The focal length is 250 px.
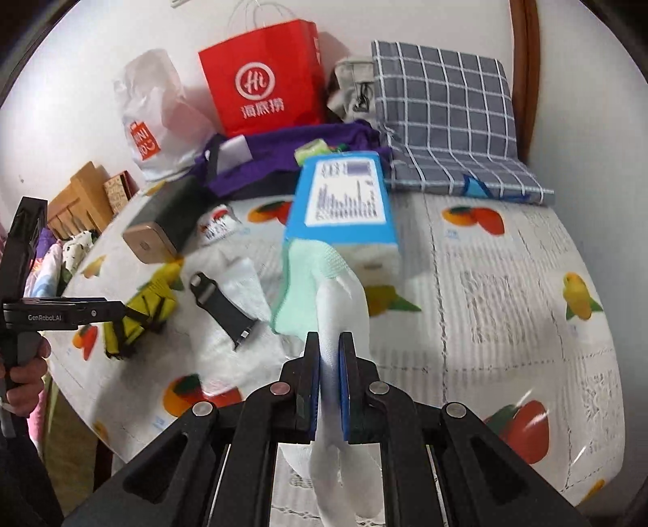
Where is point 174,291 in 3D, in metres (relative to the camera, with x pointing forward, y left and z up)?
(0.250, 0.179, -0.018)

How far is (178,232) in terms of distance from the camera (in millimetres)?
284

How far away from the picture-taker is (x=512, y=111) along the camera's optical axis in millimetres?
292

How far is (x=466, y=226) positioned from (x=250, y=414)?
0.281 metres

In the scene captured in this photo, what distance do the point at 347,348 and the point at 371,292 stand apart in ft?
0.401

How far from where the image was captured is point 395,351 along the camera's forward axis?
179mm

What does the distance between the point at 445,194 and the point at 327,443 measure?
31.1cm

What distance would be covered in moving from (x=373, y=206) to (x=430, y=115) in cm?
28.0

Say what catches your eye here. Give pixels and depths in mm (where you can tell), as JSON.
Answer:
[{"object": "blue cardboard box", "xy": [344, 202], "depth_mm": 208}, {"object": "mint-green cuff", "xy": [301, 290]}]

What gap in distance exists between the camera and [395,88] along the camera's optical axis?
1.022 feet

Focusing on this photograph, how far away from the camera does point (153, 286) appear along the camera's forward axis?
0.235 m

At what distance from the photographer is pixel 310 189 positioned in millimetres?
229

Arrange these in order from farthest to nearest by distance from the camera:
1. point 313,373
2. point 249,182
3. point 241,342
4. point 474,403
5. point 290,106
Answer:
point 290,106 → point 249,182 → point 241,342 → point 474,403 → point 313,373

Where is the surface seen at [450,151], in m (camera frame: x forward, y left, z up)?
(0.353, -0.208, 0.213)

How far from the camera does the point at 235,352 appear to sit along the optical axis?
19.4 cm

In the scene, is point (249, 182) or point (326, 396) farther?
point (249, 182)

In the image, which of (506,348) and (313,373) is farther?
(506,348)

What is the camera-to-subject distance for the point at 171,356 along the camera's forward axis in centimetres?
19.7
